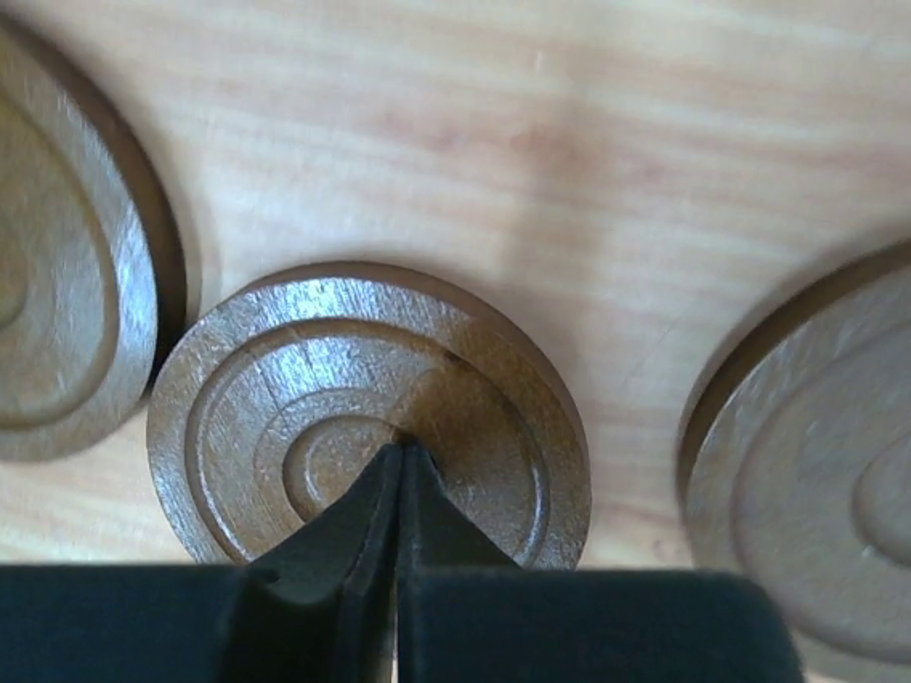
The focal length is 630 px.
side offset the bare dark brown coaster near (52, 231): Left by 7.6 cm
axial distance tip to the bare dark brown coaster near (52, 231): 3.0 cm
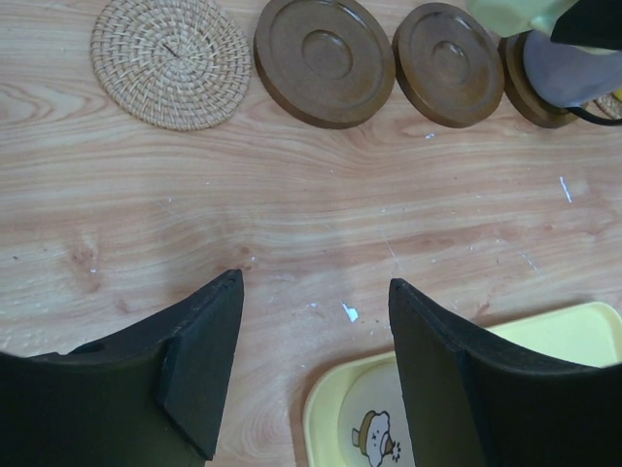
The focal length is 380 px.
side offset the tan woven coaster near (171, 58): Left by 9.7 cm
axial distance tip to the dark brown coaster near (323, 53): 20.4 cm
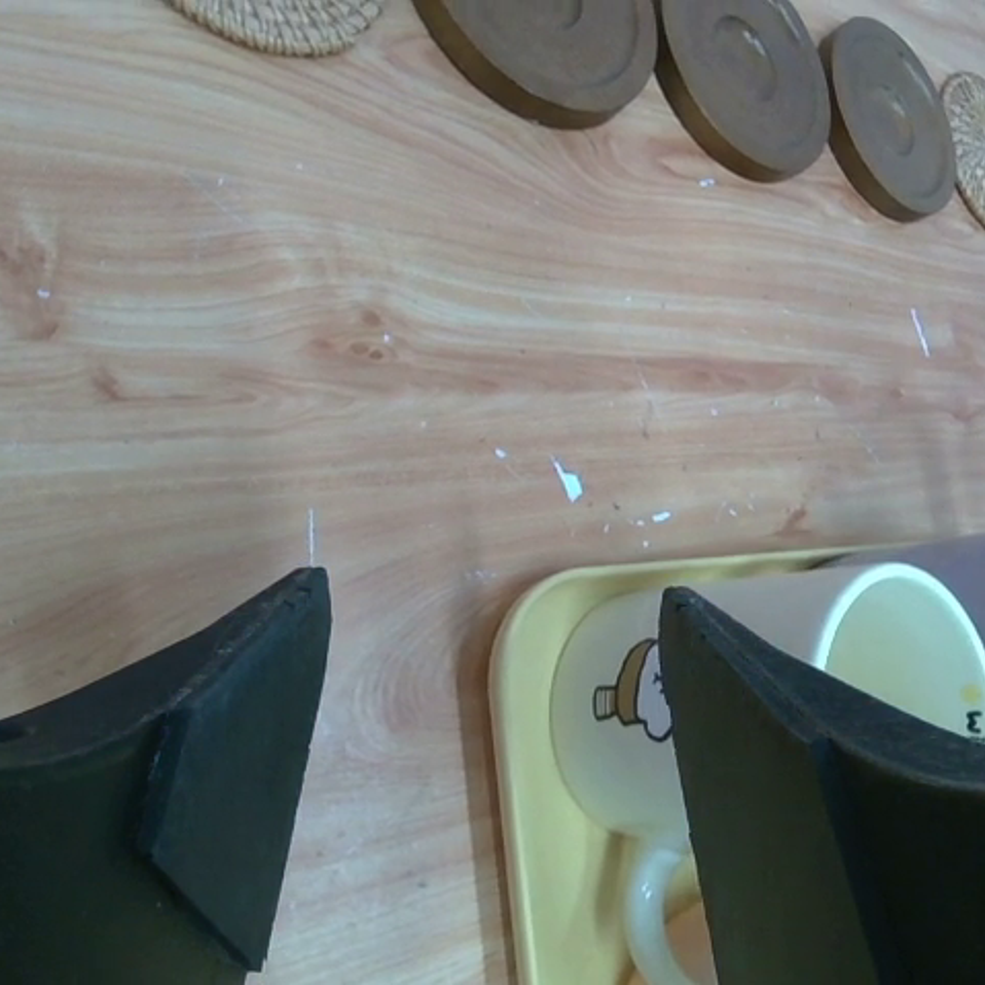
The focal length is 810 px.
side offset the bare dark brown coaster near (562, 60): Right by 2.0 cm
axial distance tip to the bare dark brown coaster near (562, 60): 23.0 cm
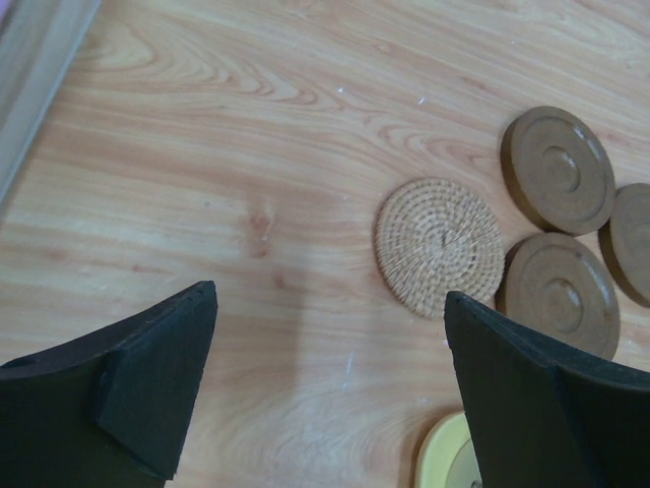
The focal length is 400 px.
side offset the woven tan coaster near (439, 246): Right by 7.2 cm
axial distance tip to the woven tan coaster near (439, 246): 9.4 cm
